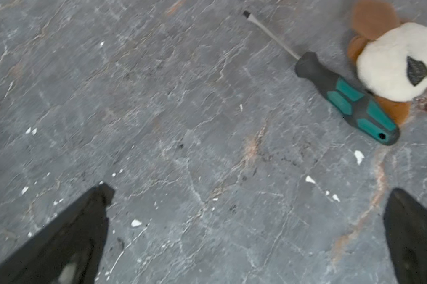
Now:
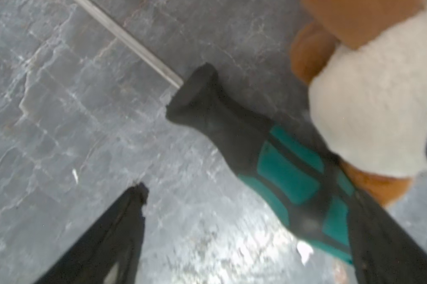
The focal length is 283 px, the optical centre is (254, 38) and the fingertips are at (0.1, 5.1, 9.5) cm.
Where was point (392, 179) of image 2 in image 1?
[399, 103]
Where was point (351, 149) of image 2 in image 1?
[376, 78]
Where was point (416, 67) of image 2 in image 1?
[397, 42]
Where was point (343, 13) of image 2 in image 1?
[368, 29]
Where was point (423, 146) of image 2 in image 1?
[405, 72]
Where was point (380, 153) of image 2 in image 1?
[388, 77]
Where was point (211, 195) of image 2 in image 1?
[308, 121]
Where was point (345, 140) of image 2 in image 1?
[373, 75]
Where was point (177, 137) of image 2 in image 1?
[292, 90]
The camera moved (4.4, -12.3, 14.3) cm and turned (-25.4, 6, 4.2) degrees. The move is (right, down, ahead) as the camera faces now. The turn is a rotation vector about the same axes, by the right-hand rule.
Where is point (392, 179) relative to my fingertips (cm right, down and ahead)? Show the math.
Match in image 1: (399, 103)
Lens distortion: small
Corrected for the turn = (399, 103) rotated by (25.4, -6, -4.2) degrees = (363, -34)
Parallax in y = -34 - 179 = -213 px
Pixels from centre = -34 - 38 = -72 px
Depth = (focal length * move down - pixels from centre * move ahead) / parallax = (283 * (-12.3) - (-72) * 14.3) / (-213) = (-3480.9 - (-1029.6)) / (-213) = -2451.3 / (-213) = 11.5 cm
Right of the camera ~ 5.6 cm
Down from the camera ~ 5.4 cm
From the fingertips = (right, down, depth) - fingertips = (5.6, 5.4, 11.5) - (0.1, 5.1, 9.5) = (5.5, 0.3, 2.0) cm
Between the fingers? no
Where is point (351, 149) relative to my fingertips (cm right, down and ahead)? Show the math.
Match in image 1: (376, 78)
Lens distortion: small
Corrected for the turn = (376, 78) rotated by (25.4, -6, -4.2) degrees = (344, -58)
Parallax in y = -58 - 149 = -207 px
Pixels from centre = -58 - 38 = -96 px
Depth = (focal length * move down - pixels from centre * move ahead) / parallax = (283 * (-12.3) - (-96) * 14.3) / (-207) = (-3480.9 - (-1372.8)) / (-207) = -2108.1 / (-207) = 10.2 cm
Right of the camera ~ 3.5 cm
Down from the camera ~ 3.7 cm
From the fingertips = (right, down, depth) - fingertips = (3.5, 3.7, 10.2) - (0.1, 5.1, 9.5) = (3.4, -1.4, 0.7) cm
Between the fingers? maybe
